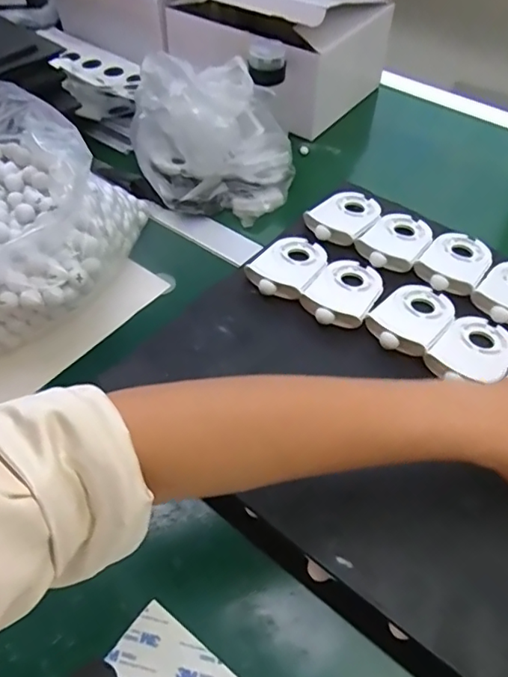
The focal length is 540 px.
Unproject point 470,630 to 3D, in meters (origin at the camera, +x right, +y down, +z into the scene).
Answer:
(0.130, 0.174, 0.321)

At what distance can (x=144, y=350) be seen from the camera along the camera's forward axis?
46.1cm

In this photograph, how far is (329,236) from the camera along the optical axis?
0.540m

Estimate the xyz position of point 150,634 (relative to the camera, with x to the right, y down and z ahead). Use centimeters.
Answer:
(-6.6, 18.9, 34.2)

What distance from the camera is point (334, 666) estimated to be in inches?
13.17

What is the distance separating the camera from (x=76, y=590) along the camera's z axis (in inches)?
14.03

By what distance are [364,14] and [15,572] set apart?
30.25 inches

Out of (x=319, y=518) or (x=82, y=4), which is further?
(x=82, y=4)

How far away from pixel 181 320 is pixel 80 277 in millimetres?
91

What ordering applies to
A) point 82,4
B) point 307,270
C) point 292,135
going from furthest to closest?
point 82,4, point 292,135, point 307,270

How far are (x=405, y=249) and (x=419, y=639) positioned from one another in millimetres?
346

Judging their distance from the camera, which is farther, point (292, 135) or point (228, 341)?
point (292, 135)

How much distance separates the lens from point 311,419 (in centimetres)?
28.4

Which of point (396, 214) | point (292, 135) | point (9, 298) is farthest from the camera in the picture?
point (292, 135)

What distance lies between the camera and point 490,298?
48.6 cm

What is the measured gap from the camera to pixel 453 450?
292mm

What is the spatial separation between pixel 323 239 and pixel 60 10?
68.4 centimetres

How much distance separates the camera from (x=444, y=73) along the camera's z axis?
1839 millimetres

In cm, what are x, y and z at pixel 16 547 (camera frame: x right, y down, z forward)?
(-9.6, 8.4, 21.5)

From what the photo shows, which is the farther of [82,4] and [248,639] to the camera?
[82,4]

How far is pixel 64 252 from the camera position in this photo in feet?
1.453

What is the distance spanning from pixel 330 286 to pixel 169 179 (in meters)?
0.246

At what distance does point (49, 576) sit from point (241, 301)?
0.982 ft
